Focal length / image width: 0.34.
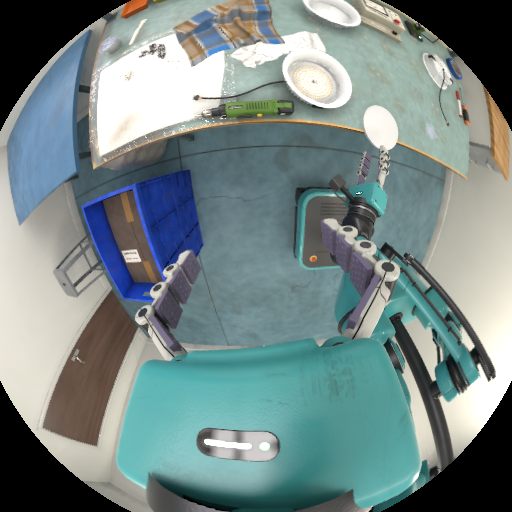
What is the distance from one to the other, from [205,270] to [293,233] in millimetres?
810

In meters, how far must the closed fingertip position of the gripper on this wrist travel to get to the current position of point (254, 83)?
0.396

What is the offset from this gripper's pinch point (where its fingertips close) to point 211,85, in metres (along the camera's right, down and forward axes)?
(-0.103, -0.381, 0.094)

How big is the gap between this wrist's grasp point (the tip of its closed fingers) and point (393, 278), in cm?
11.0

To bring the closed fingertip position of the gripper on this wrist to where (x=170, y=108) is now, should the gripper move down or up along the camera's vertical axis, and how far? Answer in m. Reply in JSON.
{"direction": "up", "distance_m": 0.344}

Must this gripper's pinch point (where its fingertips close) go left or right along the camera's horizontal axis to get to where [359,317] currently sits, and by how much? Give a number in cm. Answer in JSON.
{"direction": "right", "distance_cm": 4.0}

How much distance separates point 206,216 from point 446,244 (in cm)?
248.9

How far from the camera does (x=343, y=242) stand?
0.332ft

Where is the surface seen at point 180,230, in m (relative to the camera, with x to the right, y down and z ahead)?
(-0.433, -0.146, 0.912)

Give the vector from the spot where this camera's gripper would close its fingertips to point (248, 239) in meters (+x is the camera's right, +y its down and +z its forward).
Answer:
(-0.058, -0.117, 1.159)

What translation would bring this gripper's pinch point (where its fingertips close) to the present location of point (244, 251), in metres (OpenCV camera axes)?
(-0.092, -0.027, 1.214)

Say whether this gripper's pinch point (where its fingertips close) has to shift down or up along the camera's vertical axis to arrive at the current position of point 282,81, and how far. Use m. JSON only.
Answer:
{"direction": "up", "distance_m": 0.384}

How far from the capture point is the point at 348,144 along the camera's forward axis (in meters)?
0.906

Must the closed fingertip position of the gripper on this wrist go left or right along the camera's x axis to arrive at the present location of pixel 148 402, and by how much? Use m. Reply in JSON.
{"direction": "left", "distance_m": 0.032}

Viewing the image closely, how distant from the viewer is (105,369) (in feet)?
3.799

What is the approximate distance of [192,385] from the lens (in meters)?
0.035

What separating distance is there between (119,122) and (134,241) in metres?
0.639

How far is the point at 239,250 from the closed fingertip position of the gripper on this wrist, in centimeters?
121.7

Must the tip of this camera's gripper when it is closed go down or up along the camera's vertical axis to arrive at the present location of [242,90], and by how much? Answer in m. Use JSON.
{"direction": "up", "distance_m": 0.366}

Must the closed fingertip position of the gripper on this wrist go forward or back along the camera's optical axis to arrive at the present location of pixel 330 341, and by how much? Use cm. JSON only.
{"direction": "back", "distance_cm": 9.8}
